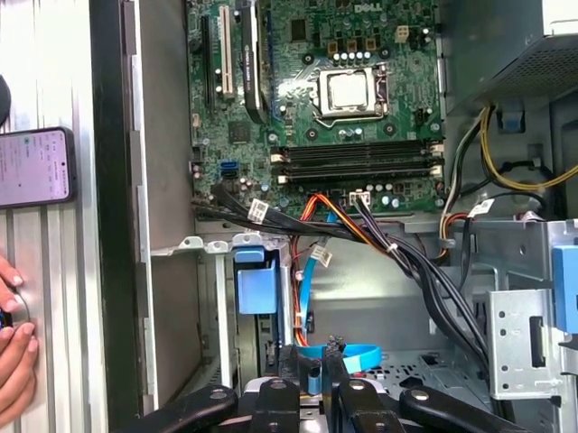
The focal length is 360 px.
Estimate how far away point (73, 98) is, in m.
0.381
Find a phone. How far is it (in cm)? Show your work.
Position in the image: (35, 167)
Opposite edges: (33, 130), (39, 204)
Span in the image = √((39 - 33)² + (204 - 130)²) = 74 px
True span ≈ 7.8 cm
Distance = focal length × true span / span in the image = 360 × 7.8 / 74 = 37.9 cm
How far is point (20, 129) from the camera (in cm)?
38.5
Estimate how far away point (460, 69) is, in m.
0.317
